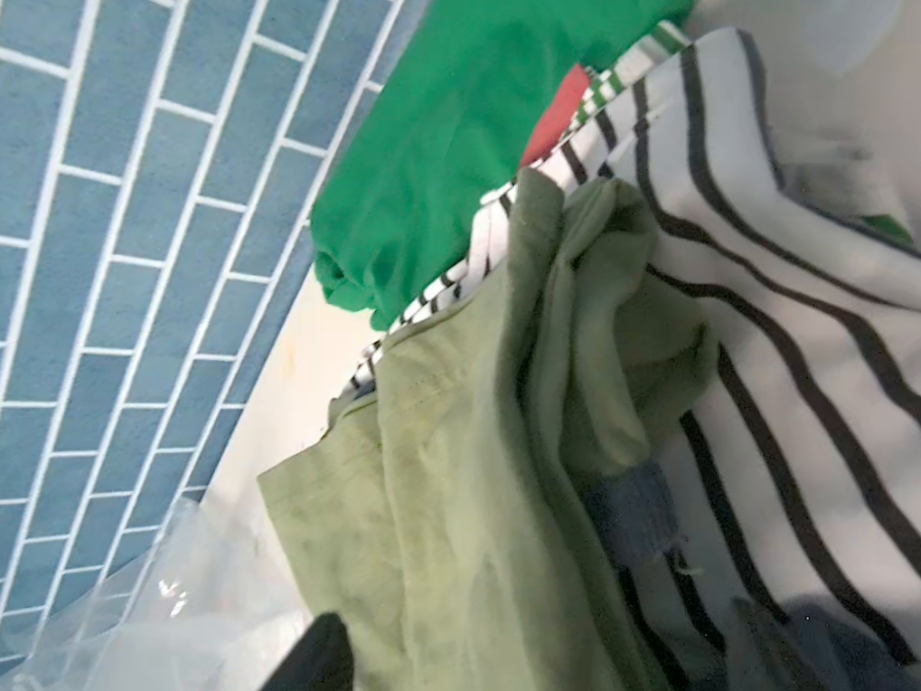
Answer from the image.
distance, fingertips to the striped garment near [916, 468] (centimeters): 9.6
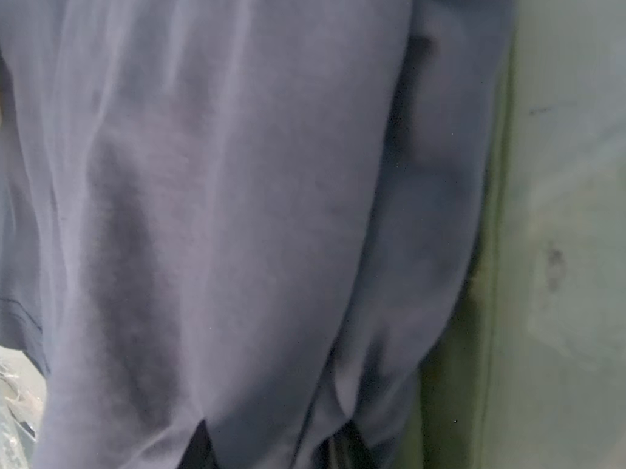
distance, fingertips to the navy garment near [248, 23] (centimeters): 8.2
